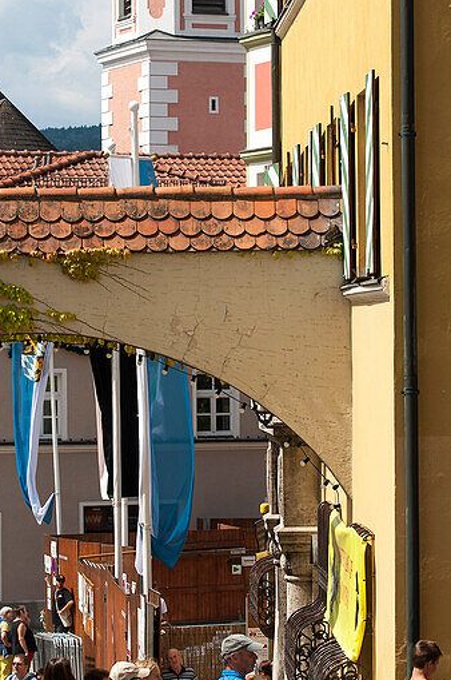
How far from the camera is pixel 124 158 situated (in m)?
25.1

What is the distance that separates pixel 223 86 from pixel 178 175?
21.5 metres

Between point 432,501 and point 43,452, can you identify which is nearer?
point 432,501

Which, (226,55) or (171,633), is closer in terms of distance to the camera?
(171,633)

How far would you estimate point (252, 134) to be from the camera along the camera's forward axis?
22951 millimetres

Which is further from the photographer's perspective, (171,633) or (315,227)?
(171,633)

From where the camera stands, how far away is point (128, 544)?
31.6 meters

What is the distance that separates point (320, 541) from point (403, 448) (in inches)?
166

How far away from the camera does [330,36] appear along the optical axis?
53.9 ft

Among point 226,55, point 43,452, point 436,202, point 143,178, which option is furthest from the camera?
point 226,55

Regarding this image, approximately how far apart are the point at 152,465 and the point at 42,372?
457cm

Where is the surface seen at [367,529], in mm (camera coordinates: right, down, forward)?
(1042, 1388, 14086)

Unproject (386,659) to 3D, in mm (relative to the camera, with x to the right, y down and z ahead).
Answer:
(1119, 2218, 13411)

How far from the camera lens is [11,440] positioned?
4192 centimetres

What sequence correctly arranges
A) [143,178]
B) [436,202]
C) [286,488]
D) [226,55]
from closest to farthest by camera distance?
[436,202], [286,488], [143,178], [226,55]

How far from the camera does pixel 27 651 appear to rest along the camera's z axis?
1647 cm

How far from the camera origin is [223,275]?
14892 mm

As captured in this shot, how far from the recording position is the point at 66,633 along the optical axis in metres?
23.4

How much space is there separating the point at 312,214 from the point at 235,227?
653mm

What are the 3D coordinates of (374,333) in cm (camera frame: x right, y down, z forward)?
(107, -5, 1381)

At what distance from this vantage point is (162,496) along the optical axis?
23440 mm

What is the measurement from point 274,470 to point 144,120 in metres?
31.6

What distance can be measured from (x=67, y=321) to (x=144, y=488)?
8.79m
